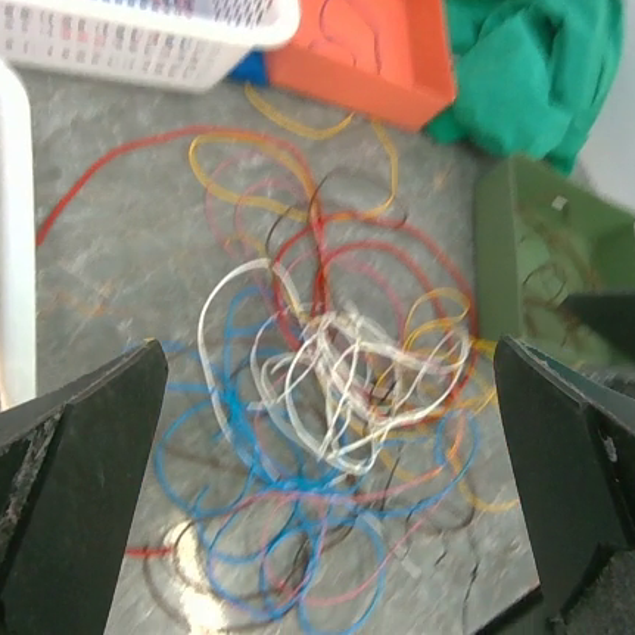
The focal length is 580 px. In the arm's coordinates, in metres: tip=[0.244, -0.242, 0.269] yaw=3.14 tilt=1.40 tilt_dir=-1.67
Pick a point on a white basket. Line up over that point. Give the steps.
White basket: at (102, 30)
Where the gripper would land: (130, 493)
Gap right in the picture ≈ -0.078 m
Gap up in the picture ≈ 0.257 m
Picture right, in the arm's axes = (cos(yaw), sin(yaw)) = (cos(3.14), sin(3.14)) = (-1.000, 0.002)
Picture up, in the arm's axes = (-sin(yaw), cos(yaw)) = (-0.002, -1.000)
Move = gap right × picture right + gap up × picture up = -0.078 × (-1.000, 0.002) + 0.257 × (-0.002, -1.000) = (0.077, -0.257) m
Target = tip + move = (0.244, -0.242) + (0.077, -0.257) = (0.321, -0.499) m
Distance to move = √(0.077² + (-0.257)²) = 0.268 m
Lined up already (within 0.02 m)? 0.268 ≥ 0.02, so no
